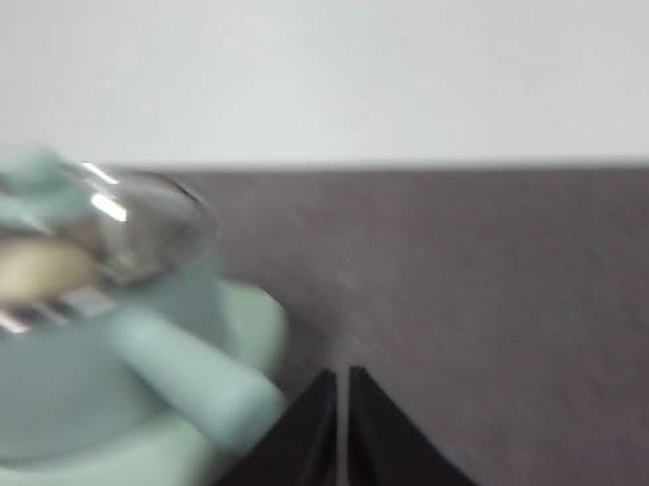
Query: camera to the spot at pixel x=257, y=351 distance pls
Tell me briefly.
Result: 35.4 cm from the camera.
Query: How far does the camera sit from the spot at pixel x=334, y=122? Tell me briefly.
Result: Close to 73.6 cm.
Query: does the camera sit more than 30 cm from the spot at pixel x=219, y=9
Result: yes
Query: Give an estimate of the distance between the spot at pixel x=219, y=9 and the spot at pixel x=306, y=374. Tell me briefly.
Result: That's roughly 48.3 cm.
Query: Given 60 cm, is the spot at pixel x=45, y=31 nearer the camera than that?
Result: no
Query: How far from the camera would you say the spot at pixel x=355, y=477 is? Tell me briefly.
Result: About 11.1 cm from the camera.
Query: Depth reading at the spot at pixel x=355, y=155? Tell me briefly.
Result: It's 74.7 cm away.
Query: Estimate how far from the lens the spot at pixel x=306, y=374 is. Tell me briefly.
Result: Somewhere near 41.1 cm.
